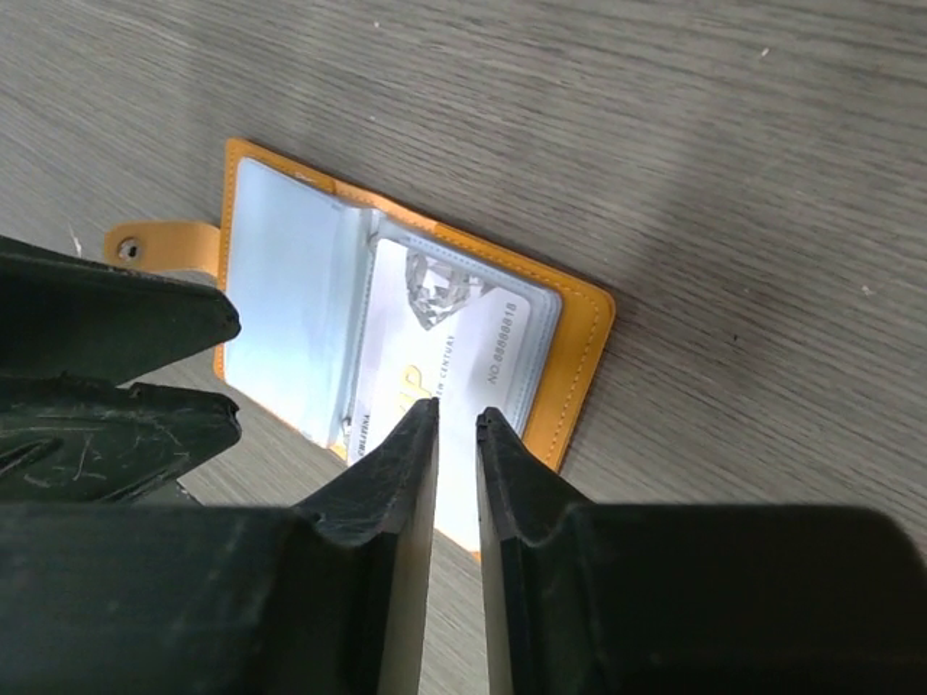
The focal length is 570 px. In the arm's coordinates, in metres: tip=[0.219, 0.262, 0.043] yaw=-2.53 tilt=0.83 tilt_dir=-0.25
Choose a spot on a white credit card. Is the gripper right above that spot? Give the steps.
White credit card: at (426, 351)
Where the gripper would land: (494, 394)
Error right in the image ~ -0.024 m
Error up in the image ~ 0.009 m
Image right, in the arm's axes = (cos(yaw), sin(yaw)) = (cos(-2.53), sin(-2.53)) = (-0.819, -0.574)
Image up, in the arm's axes = (-sin(yaw), cos(yaw)) = (0.574, -0.819)
Move = error right * image right + error up * image up = -0.024 * (-0.819, -0.574) + 0.009 * (0.574, -0.819) = (0.025, 0.006) m
Target = tip + move = (0.219, 0.262) + (0.025, 0.006) = (0.244, 0.268) m
Distance to move = sqrt(0.025**2 + 0.006**2) = 0.026 m
Lined up (within 0.02 m)? 0.026 >= 0.02, so no
